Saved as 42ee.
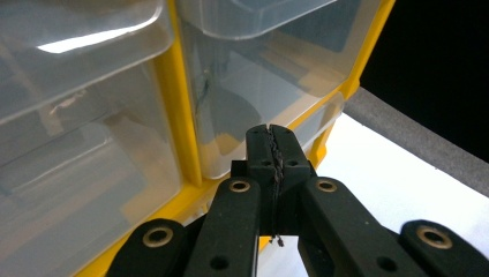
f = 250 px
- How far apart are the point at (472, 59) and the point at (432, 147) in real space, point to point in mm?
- 431 millimetres
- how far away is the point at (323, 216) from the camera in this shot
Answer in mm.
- 62 millimetres
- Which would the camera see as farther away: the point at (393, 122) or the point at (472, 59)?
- the point at (393, 122)
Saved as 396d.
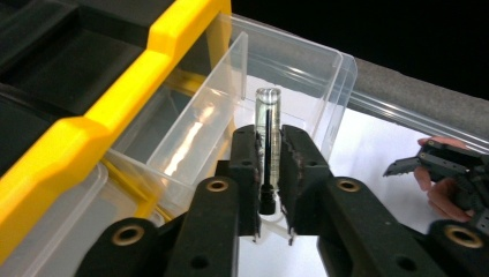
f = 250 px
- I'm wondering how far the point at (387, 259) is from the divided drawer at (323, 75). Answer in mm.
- 149 millimetres
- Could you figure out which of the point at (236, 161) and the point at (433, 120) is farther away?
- the point at (433, 120)
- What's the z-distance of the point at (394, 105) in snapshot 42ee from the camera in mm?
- 1217 millimetres
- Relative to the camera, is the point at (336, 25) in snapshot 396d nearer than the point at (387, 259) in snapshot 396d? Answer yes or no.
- no
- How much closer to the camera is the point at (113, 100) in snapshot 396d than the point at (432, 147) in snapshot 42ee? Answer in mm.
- 1035 millimetres
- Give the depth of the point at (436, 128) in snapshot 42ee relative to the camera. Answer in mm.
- 1131 millimetres
